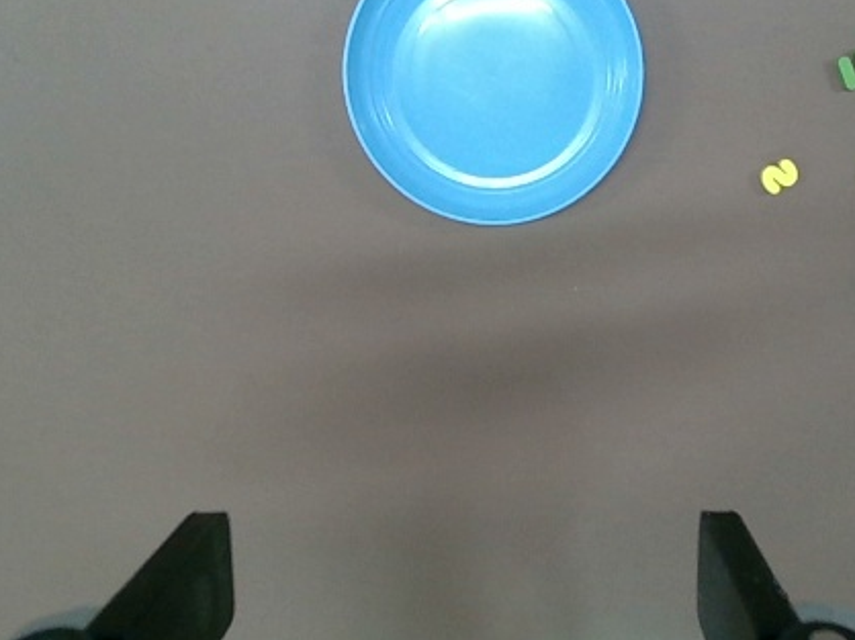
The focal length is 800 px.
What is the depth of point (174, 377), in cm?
59.1
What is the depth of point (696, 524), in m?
0.618
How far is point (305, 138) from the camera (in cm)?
55.3
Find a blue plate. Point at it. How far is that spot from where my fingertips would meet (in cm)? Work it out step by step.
Where the fingertips would meet: pixel (467, 529), depth ~ 16.4 cm
Blue plate: pixel (496, 52), depth ~ 53.5 cm
Forward = object depth - fingertip depth = 53.5 - 16.4 = 37.1 cm
Right of the fingertips ~ -0.4 cm
Down from the fingertips ~ -18.2 cm
Distance = sqrt(forward**2 + right**2 + down**2) = sqrt(37.1**2 + (-0.4)**2 + (-18.2)**2) = 41.3 cm
